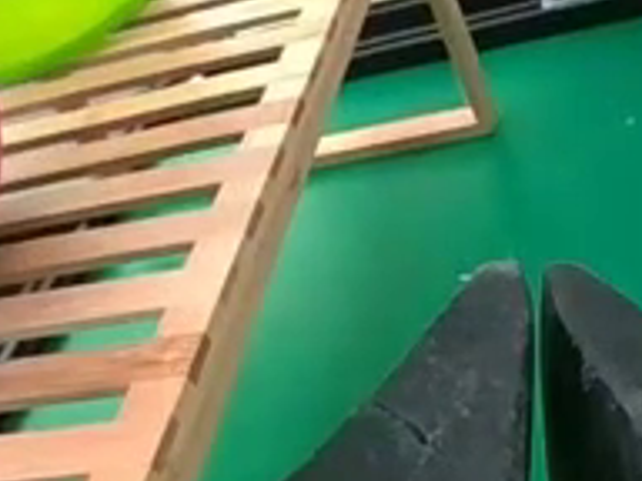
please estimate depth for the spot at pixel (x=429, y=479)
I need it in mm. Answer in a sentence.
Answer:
Seen from the camera, the spot at pixel (x=429, y=479) lies at a depth of 65 mm.
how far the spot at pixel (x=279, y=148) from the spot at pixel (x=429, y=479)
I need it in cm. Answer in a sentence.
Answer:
The straight-line distance between the spot at pixel (x=279, y=148) and the spot at pixel (x=429, y=479) is 28.6 cm.
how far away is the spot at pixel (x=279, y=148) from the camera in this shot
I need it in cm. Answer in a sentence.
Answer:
Looking through the camera, the spot at pixel (x=279, y=148) is about 34.7 cm away.
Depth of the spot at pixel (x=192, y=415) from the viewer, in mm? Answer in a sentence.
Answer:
Seen from the camera, the spot at pixel (x=192, y=415) lies at a depth of 277 mm.
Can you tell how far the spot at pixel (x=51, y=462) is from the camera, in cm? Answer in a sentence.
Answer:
In camera coordinates, the spot at pixel (x=51, y=462) has a depth of 27.4 cm.
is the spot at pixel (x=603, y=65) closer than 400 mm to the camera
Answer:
No
